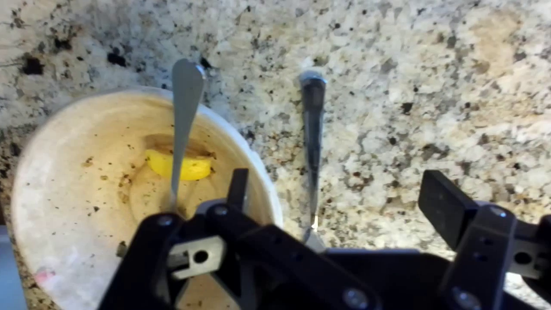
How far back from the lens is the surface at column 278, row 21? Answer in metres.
Its depth is about 0.250 m.
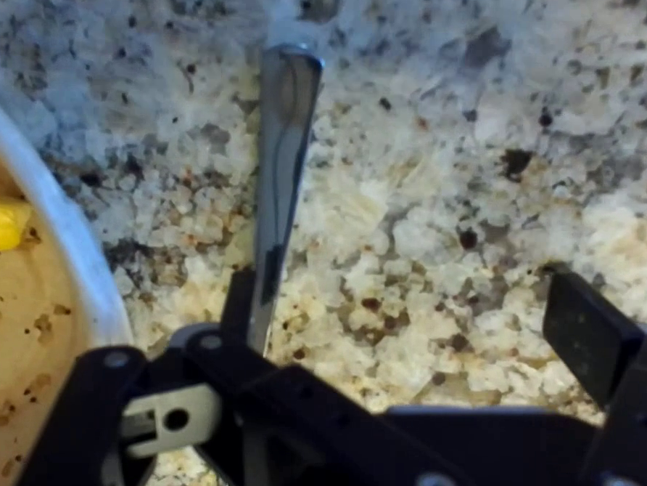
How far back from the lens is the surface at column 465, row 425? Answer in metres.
Its depth is about 0.094 m.
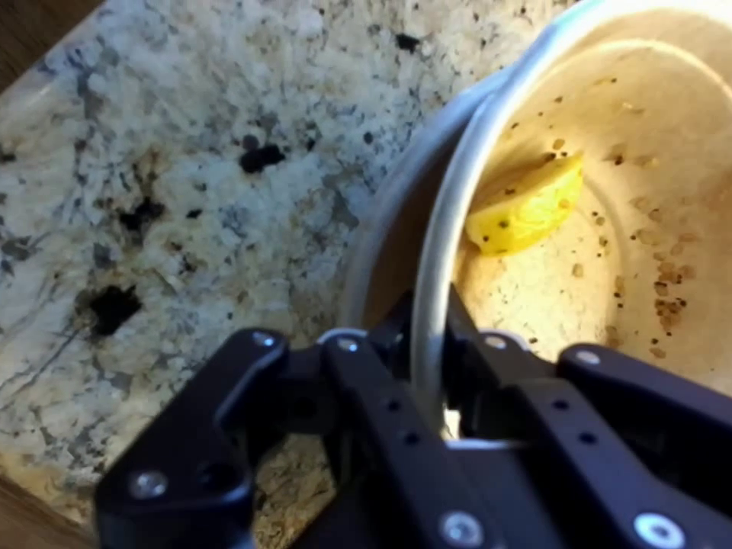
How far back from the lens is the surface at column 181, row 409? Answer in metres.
Its depth is about 0.100 m.
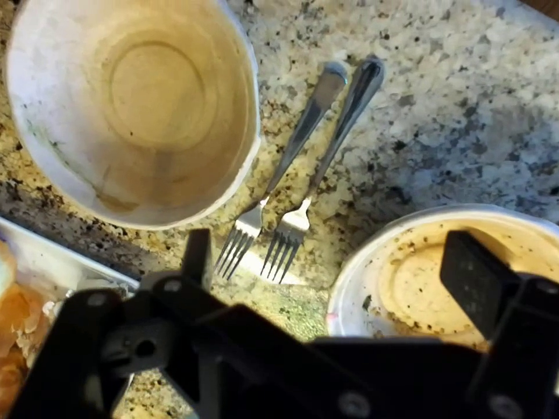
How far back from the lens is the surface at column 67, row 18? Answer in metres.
Its depth is about 0.310 m.
